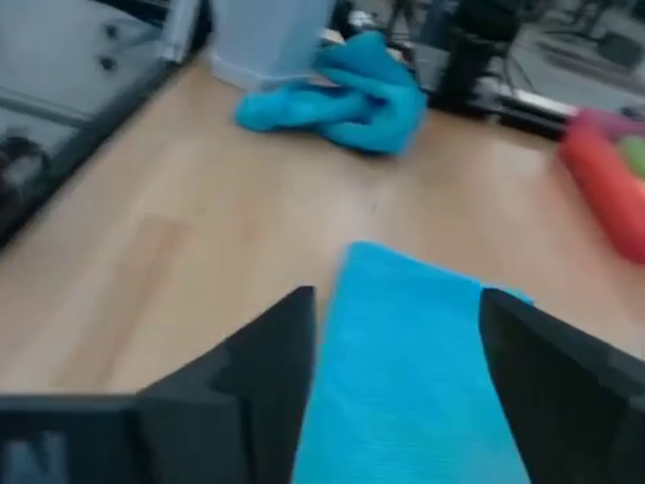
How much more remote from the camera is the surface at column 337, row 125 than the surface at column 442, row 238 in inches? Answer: 3.4 in
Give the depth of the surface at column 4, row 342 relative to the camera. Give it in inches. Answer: 9.5 in
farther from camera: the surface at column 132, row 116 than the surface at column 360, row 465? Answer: Yes
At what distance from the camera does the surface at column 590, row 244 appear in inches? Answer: 17.5 in
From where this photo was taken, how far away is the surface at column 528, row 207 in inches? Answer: 18.4 in
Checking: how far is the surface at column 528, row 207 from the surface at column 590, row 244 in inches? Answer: 2.9 in
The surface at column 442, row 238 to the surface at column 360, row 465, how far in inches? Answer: 8.8 in
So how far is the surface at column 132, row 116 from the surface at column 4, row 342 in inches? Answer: 10.0 in
